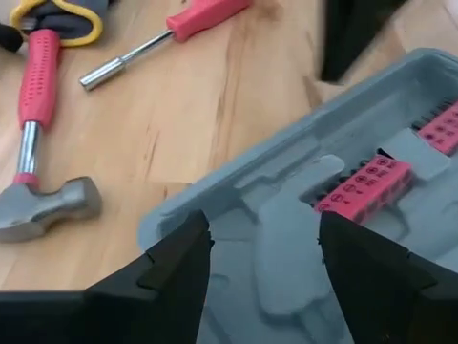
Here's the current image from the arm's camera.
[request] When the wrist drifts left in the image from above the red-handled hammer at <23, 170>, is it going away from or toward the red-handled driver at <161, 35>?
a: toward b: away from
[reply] b: away from
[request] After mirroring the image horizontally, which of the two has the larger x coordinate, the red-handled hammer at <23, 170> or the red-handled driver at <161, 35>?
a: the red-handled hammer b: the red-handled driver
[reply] a: the red-handled hammer
